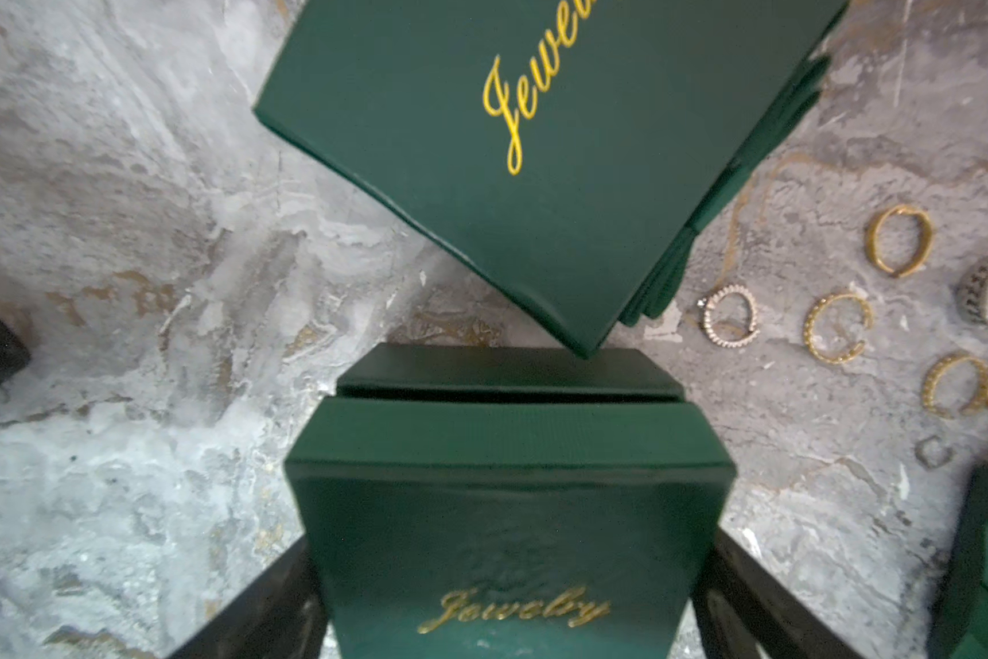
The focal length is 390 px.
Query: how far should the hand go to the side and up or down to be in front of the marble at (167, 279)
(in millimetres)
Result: 106 mm to the left, 47 mm up.
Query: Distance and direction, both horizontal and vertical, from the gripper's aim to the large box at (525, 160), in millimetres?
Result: 1 mm to the right, 80 mm up.
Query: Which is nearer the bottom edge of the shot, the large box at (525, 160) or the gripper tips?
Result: The gripper tips.
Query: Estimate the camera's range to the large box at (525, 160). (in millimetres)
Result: 78 mm.
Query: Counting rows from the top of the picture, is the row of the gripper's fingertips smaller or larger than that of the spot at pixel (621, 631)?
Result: Smaller.
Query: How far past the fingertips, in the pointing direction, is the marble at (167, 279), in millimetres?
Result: 45 mm.
